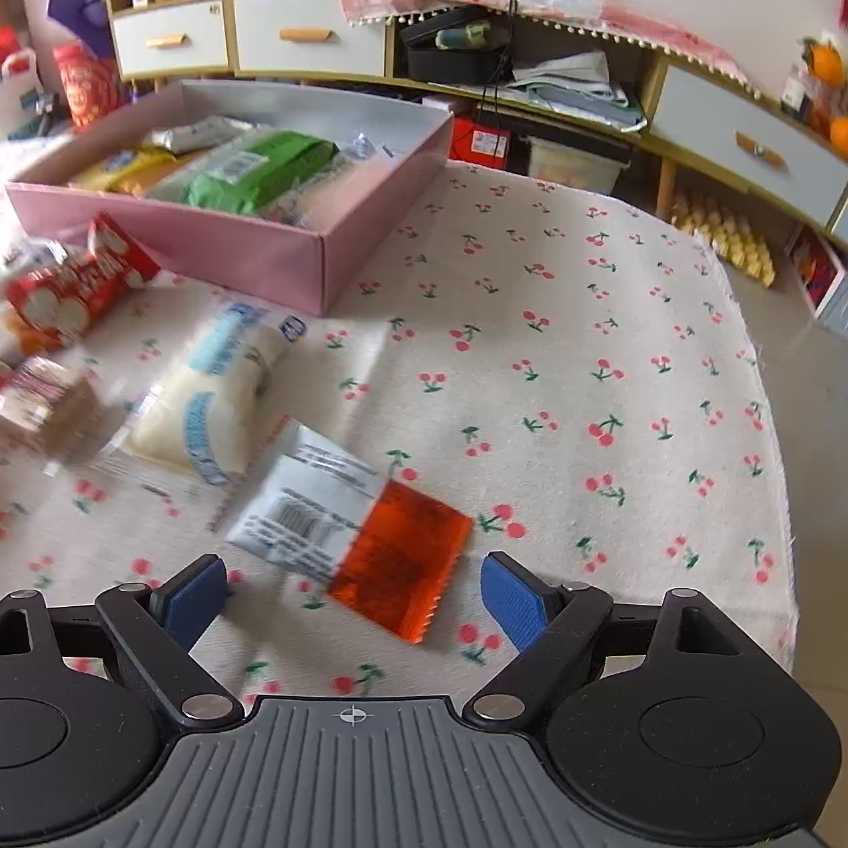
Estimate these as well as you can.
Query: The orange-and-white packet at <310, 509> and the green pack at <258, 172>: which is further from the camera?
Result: It's the green pack.
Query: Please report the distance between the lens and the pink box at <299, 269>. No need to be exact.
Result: 208 millimetres, roughly.
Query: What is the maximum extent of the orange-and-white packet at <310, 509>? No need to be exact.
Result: Roughly 74 millimetres.
